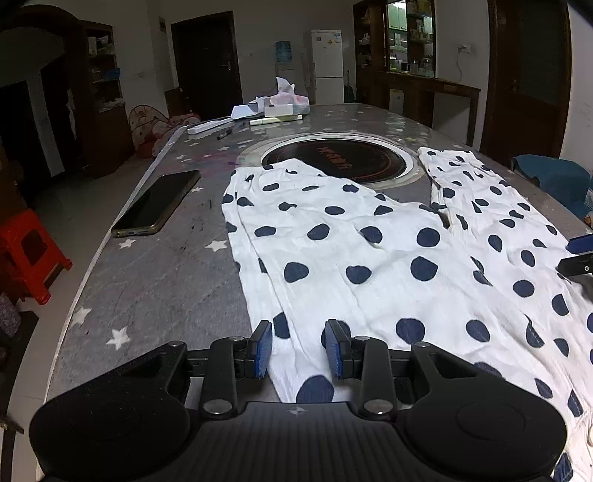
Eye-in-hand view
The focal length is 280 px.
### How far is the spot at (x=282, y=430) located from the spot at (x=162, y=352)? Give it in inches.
~2.2 inches

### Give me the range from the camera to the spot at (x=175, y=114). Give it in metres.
~3.456 metres

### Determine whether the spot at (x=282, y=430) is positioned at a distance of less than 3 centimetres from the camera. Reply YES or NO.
NO

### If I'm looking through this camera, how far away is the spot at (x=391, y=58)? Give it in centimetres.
~340.7 centimetres

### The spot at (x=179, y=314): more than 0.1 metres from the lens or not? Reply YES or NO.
YES

